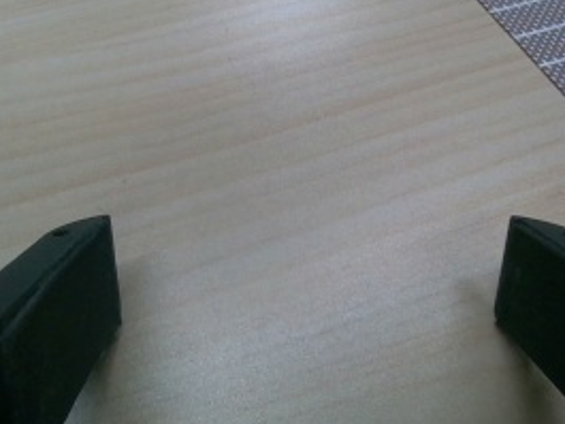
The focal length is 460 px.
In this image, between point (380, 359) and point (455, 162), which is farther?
point (455, 162)

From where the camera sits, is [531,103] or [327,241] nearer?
[327,241]

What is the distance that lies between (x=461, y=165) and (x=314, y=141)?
39 millimetres

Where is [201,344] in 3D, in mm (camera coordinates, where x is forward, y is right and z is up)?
(98, -17, -28)

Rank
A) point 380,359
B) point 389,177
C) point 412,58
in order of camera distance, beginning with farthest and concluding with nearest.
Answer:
1. point 412,58
2. point 389,177
3. point 380,359

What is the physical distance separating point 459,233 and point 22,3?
0.15 m

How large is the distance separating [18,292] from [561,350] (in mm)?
82

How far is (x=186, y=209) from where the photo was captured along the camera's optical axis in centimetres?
11.3

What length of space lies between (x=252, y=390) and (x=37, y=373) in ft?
0.15

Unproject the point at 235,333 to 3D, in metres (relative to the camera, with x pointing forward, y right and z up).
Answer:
(0.099, -0.010, -0.026)

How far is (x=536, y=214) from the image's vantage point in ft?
0.38

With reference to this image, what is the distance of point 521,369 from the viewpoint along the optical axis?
0.10 meters

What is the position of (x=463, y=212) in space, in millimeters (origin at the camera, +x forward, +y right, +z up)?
(116, 45, 0)

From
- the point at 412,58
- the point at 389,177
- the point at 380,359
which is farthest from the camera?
the point at 412,58

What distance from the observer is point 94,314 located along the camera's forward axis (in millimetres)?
78

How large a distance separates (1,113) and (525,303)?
0.444 ft

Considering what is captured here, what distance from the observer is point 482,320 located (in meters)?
0.10

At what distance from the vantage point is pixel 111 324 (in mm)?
95

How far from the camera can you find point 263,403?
9.3cm

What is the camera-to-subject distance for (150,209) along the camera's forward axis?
0.369 ft

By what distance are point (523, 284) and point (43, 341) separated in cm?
7.8

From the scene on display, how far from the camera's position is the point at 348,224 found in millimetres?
113

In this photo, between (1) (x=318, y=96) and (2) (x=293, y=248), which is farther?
(1) (x=318, y=96)
